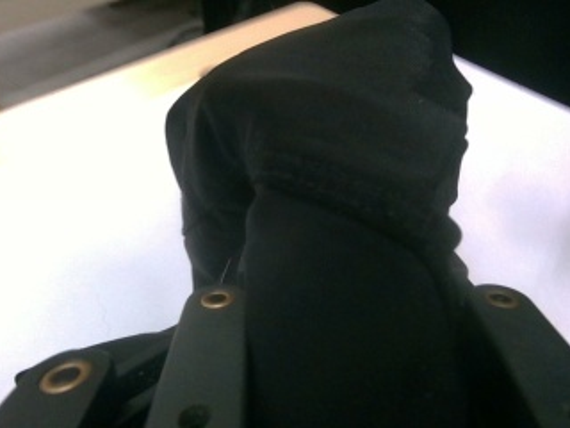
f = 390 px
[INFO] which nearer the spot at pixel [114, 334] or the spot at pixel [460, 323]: The spot at pixel [460, 323]
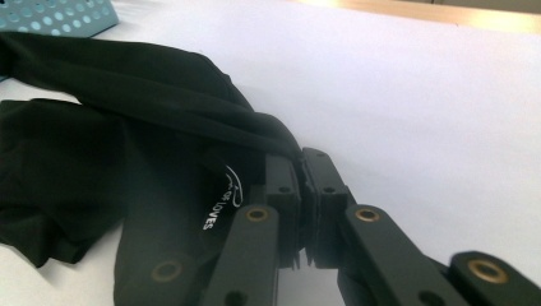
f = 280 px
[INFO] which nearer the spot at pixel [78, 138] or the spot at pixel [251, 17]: The spot at pixel [78, 138]
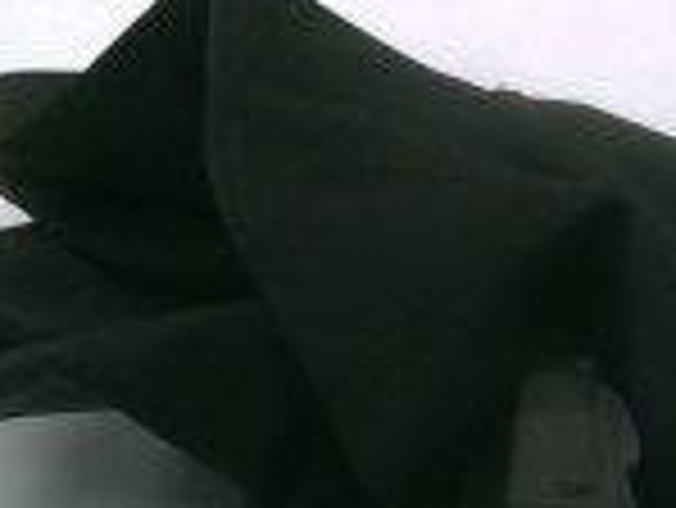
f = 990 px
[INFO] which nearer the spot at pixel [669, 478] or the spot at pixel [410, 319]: The spot at pixel [669, 478]
